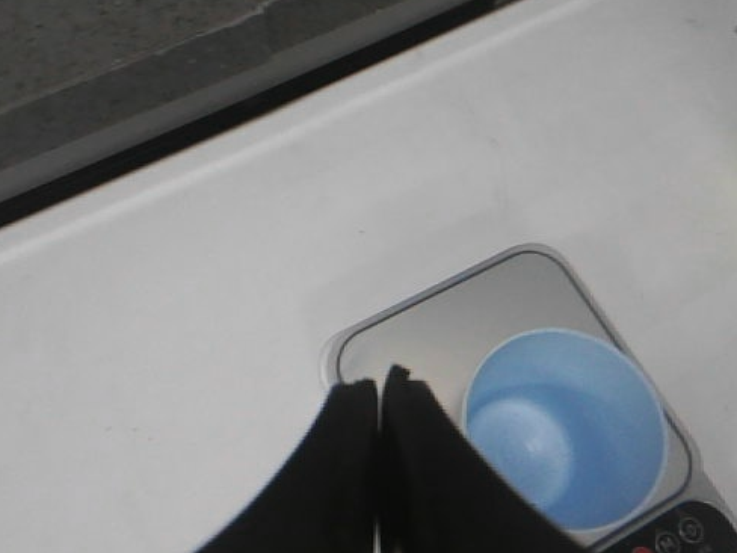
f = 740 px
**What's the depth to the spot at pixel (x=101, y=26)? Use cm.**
Roughly 36.0 centimeters.

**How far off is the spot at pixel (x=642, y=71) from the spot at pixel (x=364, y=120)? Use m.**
Roughly 0.186 meters.

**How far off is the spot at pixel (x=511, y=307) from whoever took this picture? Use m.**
Roughly 0.378 meters.

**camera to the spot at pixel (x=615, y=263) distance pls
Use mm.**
Roughly 429 millimeters.

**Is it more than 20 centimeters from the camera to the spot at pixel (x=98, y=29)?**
Yes.

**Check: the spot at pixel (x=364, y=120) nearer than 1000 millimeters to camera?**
Yes.

